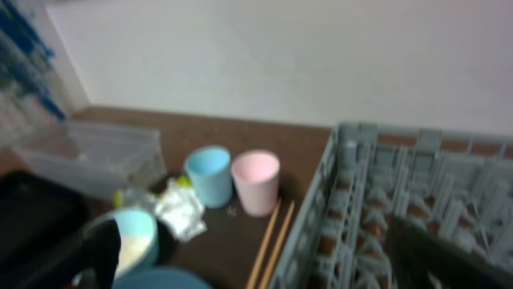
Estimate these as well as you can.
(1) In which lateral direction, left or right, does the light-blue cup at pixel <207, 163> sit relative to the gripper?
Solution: left
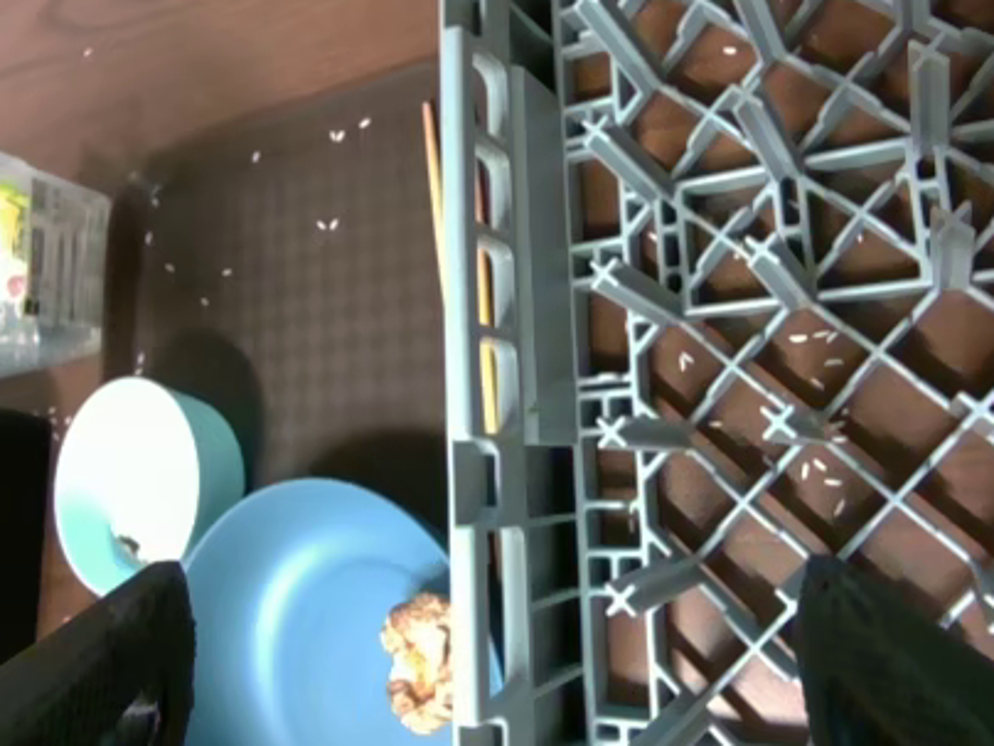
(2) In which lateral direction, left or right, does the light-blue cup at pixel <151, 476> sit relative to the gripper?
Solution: left
